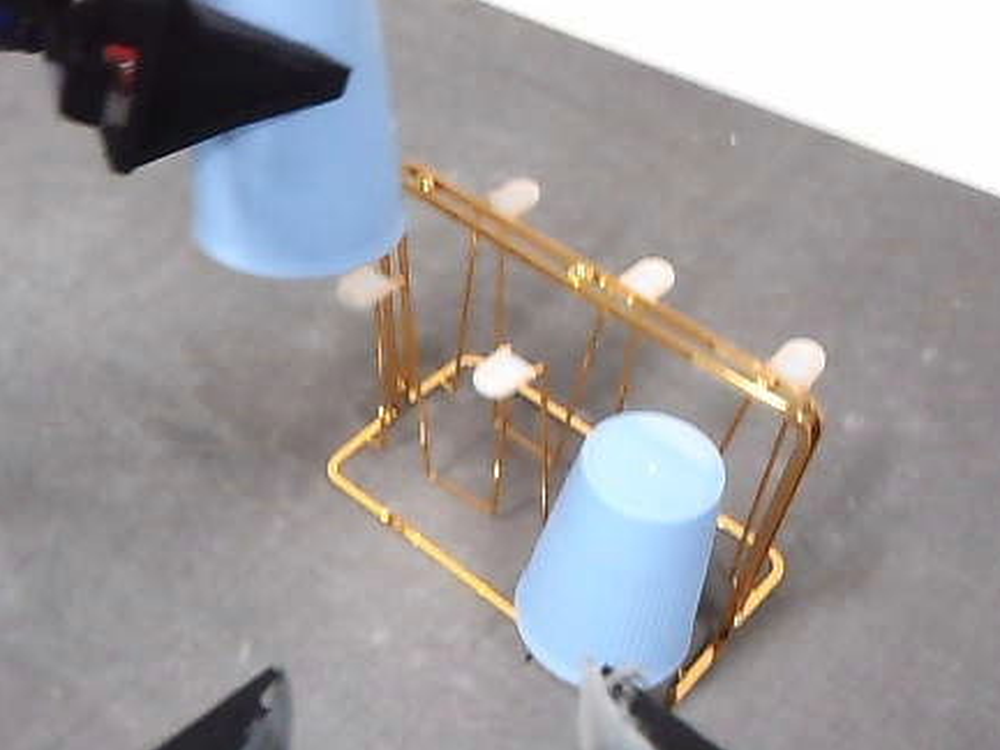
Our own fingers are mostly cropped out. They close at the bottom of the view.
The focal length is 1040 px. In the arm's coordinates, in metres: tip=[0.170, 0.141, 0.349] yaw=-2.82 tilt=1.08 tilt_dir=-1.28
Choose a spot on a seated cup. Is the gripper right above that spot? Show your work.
Seated cup: pixel (624, 555)
Where the gripper would land: below the picture
Gap right in the picture ≈ 0.078 m
Gap up in the picture ≈ 0.187 m
Picture right, in the arm's axes = (cos(yaw), sin(yaw)) = (cos(-2.82), sin(-2.82)) = (-0.949, -0.316)
Picture up, in the arm's axes = (-sin(yaw), cos(yaw)) = (0.316, -0.949)
Move = gap right · picture right + gap up · picture up = 0.078 · (-0.949, -0.316) + 0.187 · (0.316, -0.949) = (-0.015, -0.202) m
Target = tip + move = (0.170, 0.141) + (-0.015, -0.202) = (0.155, -0.061) m
Distance to move = √((-0.015)² + (-0.202)²) = 0.203 m
Lined up (within 0.02 m)? 0.203 ≥ 0.02, so no
